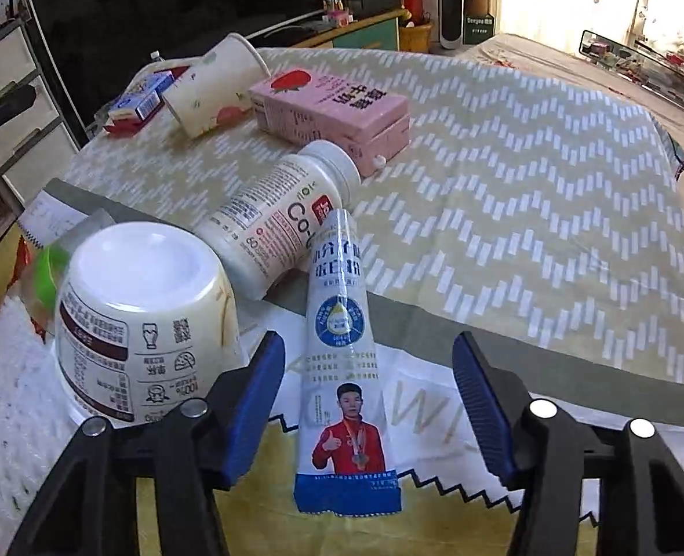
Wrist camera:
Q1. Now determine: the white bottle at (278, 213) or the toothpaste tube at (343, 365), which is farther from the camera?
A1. the white bottle

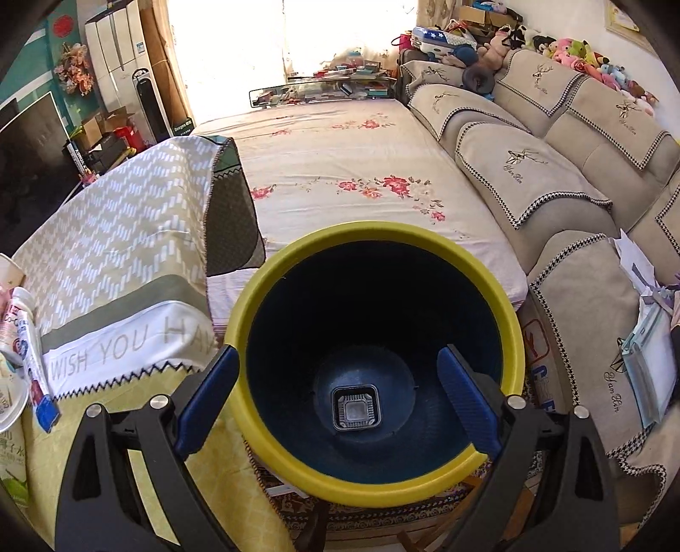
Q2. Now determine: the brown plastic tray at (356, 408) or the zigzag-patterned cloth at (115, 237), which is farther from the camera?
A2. the brown plastic tray

